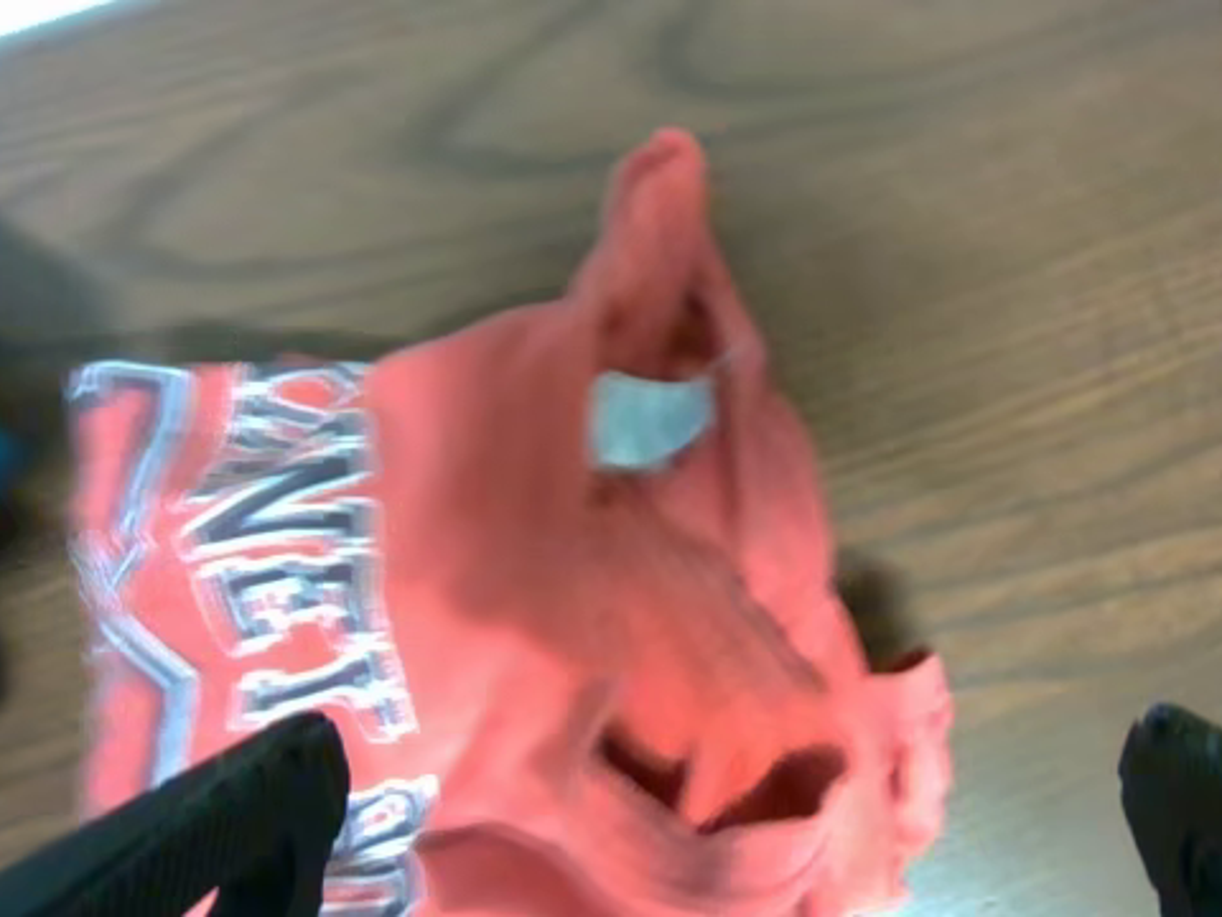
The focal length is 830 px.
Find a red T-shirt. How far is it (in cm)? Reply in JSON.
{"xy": [370, 556], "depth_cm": 19.6}
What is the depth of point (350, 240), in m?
0.287
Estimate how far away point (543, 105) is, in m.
0.296
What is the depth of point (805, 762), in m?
0.188
